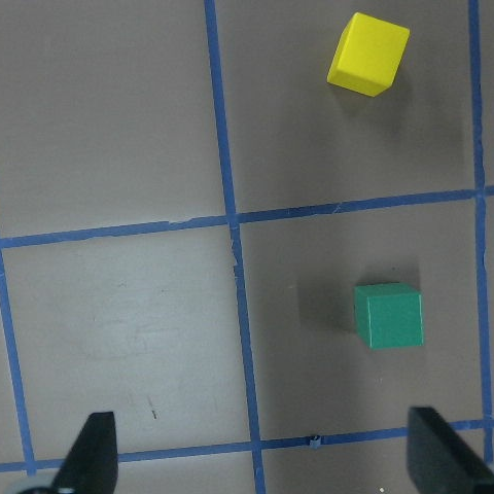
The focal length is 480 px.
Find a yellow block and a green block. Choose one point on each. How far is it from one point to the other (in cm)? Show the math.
Yellow block: pixel (373, 43), depth ~ 39.8 cm
Green block: pixel (388, 309), depth ~ 42.3 cm
Difference in the image plane ~ 22.6 cm
Depth difference = 42.3 - 39.8 = 2.5 cm
Straight-line distance = sqrt(difference in the image plane**2 + depth difference**2) = sqrt(22.6**2 + 2.5**2) = 22.7 cm
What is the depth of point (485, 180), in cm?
45.9
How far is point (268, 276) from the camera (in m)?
0.474
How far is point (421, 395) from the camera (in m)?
0.487
